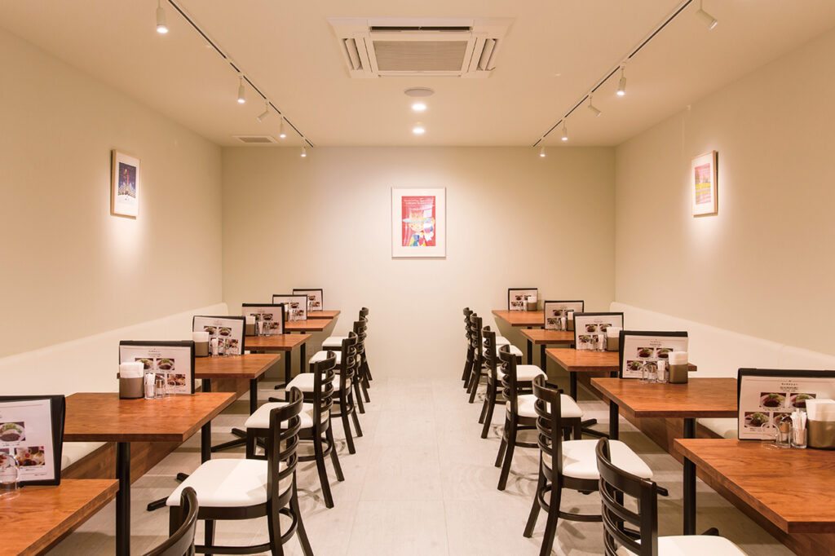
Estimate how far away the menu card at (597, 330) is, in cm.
423.0
